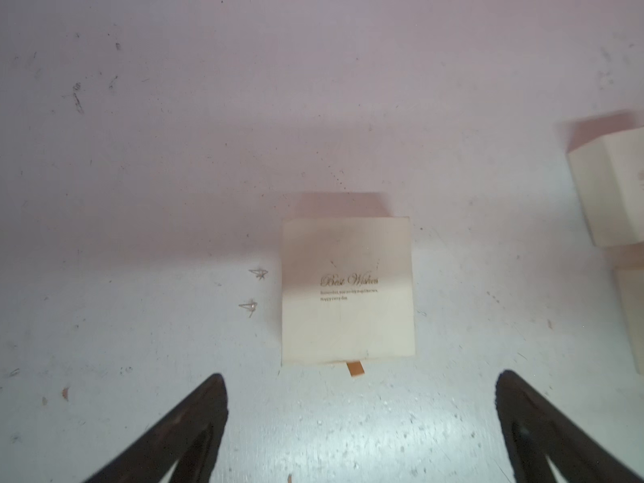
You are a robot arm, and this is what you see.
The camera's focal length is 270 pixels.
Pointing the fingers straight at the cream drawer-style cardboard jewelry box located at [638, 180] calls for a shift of 9.5 in right and 1.0 in up.
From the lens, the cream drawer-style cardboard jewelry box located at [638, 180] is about 9.1 in away.
